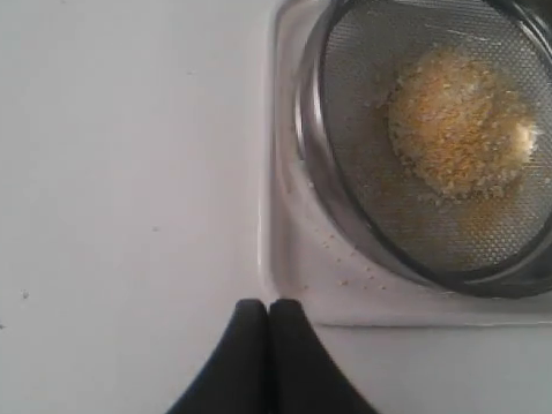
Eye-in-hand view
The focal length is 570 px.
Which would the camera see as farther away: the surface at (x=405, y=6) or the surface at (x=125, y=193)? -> The surface at (x=405, y=6) is further away.
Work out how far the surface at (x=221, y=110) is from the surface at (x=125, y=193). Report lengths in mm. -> I get 72 mm.
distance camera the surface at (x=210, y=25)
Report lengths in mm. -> 326 mm.
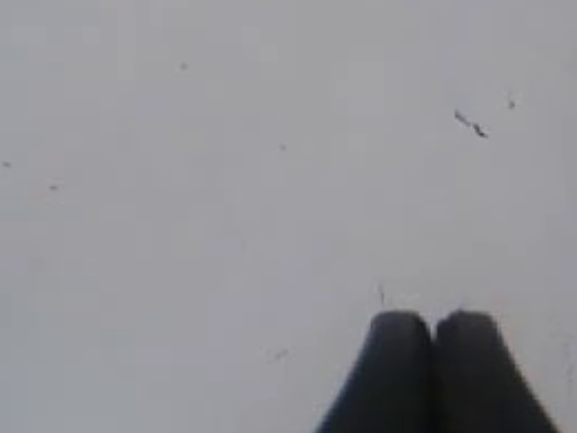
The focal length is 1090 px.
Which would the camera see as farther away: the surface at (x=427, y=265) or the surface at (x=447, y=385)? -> The surface at (x=427, y=265) is further away.
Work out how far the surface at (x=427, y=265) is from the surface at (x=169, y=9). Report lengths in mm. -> I get 142 mm.
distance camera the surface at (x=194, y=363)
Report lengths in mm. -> 338 mm.
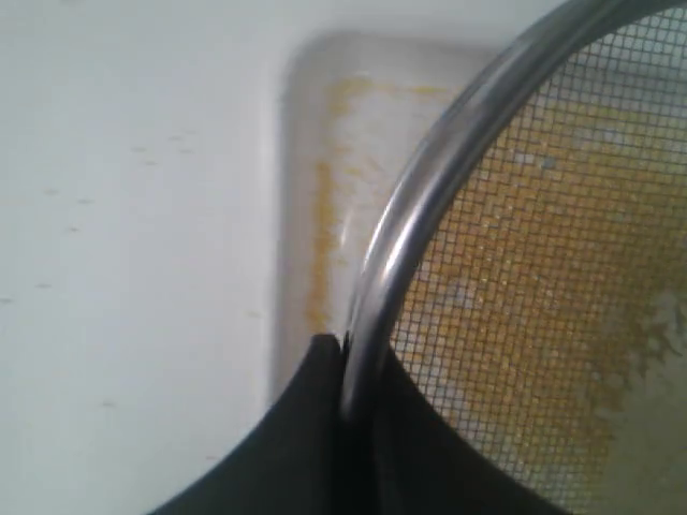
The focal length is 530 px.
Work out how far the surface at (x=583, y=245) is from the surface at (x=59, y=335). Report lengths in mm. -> I get 195 mm.
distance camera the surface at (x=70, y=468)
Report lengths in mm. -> 194 mm.
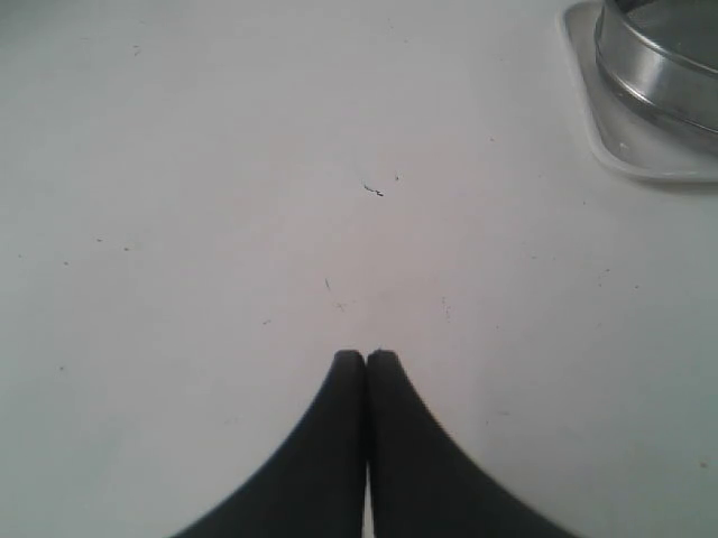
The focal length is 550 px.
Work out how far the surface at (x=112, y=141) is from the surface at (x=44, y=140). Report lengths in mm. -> I get 48 mm.
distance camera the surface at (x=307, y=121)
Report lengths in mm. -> 361 mm.
